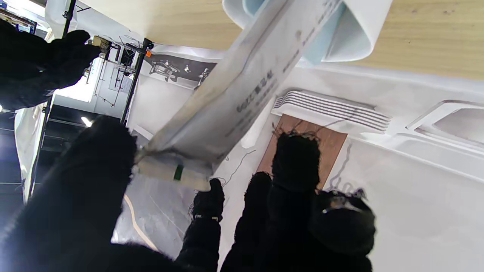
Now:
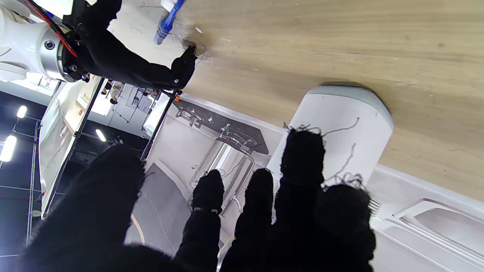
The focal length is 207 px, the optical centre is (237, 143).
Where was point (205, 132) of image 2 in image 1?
[182, 84]
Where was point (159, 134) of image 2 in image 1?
[135, 97]
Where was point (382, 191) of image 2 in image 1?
[391, 102]
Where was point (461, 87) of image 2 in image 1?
out of view
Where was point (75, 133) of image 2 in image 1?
[43, 109]
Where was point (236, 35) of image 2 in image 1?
out of view
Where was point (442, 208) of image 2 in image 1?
[469, 107]
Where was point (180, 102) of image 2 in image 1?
[153, 57]
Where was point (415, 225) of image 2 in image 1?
[435, 134]
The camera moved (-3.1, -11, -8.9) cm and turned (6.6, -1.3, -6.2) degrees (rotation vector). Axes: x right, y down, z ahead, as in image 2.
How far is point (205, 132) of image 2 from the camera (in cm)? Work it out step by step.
In image 1: (182, 84)
Lens distortion: small
Without the rotation = (182, 84) rotated by (-6.6, 1.3, 6.2) degrees = (194, 104)
Parallax in y = 104 − 132 = -28 px
Pixels from centre = 104 − 143 = -39 px
Depth = (focal length × move down − pixels from centre × move ahead) ÷ parallax = (207 × (-11) − (-39) × (-8.9)) ÷ (-28) = (-2277 − 347.1) ÷ (-28) = -2624.1 ÷ (-28) = 93.7 cm
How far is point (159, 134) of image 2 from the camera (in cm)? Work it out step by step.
In image 1: (135, 97)
Lens distortion: small
Without the rotation = (135, 97) rotated by (-6.6, 1.3, 6.2) degrees = (147, 112)
Parallax in y = 112 − 134 = -22 px
Pixels from centre = 112 − 143 = -31 px
Depth = (focal length × move down − pixels from centre × move ahead) ÷ parallax = (207 × (-11) − (-31) × (-8.9)) ÷ (-22) = (-2277 − 275.9) ÷ (-22) = -2552.9 ÷ (-22) = 116.0 cm
